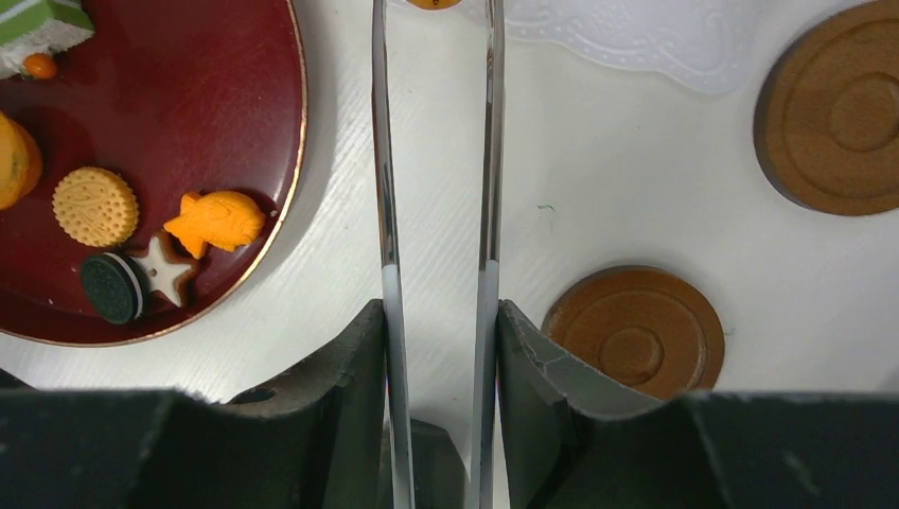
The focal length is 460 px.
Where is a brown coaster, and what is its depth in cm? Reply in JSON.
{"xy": [632, 318], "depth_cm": 27.2}
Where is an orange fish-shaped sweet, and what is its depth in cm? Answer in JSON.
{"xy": [219, 220], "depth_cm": 25.9}
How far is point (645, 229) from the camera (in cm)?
26.9
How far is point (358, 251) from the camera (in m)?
0.28
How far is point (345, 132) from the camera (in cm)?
26.6
